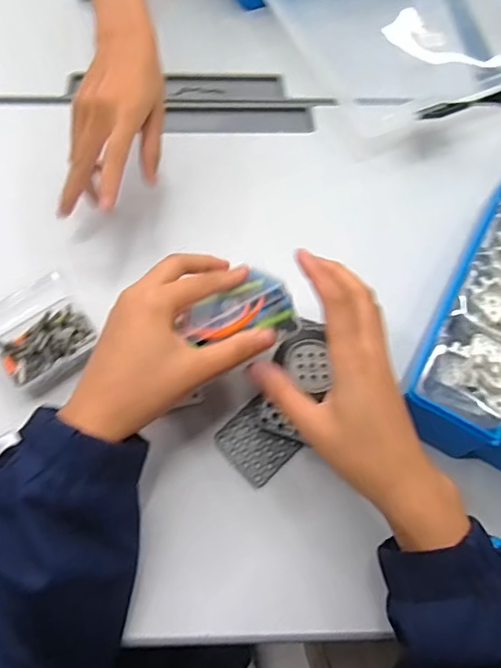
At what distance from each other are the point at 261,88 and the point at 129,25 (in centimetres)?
19.6

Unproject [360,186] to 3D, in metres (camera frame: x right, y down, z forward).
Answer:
(0.110, -0.150, 0.543)

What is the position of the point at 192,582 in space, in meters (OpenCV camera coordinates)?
(-0.040, 0.168, 0.387)

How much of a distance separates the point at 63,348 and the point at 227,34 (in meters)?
0.445

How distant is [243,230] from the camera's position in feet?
1.757

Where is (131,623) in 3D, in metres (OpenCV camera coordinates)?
(-0.077, 0.184, 0.364)

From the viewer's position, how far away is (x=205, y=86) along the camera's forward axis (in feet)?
1.935

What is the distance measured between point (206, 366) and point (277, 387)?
0.055 m

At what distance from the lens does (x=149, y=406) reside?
1.077 ft

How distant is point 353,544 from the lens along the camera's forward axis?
1.306 feet

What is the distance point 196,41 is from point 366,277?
361 mm

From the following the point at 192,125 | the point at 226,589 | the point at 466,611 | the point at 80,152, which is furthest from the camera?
the point at 192,125

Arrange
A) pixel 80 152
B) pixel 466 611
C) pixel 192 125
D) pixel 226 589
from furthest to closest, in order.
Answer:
pixel 192 125 > pixel 80 152 > pixel 226 589 > pixel 466 611

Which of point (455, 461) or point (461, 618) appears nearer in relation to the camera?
point (461, 618)

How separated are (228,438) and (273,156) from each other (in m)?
0.294

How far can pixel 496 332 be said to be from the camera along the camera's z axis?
0.410 m

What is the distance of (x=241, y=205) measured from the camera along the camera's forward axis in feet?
1.759

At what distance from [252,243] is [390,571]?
12.12 inches

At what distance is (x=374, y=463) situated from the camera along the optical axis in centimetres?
33.8

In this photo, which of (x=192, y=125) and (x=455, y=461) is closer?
(x=455, y=461)

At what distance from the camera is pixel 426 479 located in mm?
344

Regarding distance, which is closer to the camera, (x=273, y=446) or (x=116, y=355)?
(x=116, y=355)

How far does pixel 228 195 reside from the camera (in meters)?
0.536
